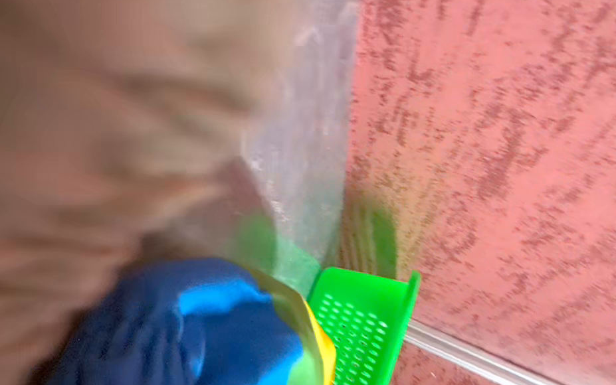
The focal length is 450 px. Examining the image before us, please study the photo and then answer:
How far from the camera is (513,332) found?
2.495ft

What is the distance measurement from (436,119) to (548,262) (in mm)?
217

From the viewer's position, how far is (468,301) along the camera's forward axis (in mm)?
719

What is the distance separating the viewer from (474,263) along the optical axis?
61.2 centimetres

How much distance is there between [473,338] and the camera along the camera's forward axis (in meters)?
0.854

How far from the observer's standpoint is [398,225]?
606 mm

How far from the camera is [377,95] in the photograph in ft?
1.381

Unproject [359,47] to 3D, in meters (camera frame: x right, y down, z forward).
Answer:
(0.035, -0.108, 0.381)

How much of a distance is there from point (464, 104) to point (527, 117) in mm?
41

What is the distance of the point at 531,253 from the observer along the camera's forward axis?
0.542 metres

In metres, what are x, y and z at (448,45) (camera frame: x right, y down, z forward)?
(0.091, -0.097, 0.353)

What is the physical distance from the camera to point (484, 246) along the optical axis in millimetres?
566

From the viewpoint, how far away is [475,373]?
0.906 m

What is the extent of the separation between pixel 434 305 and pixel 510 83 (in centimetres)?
49.6

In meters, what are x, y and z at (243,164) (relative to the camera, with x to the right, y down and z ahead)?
(-0.029, -0.011, 0.193)

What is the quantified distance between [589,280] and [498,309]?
0.567 ft

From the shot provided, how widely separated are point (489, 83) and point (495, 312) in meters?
0.427
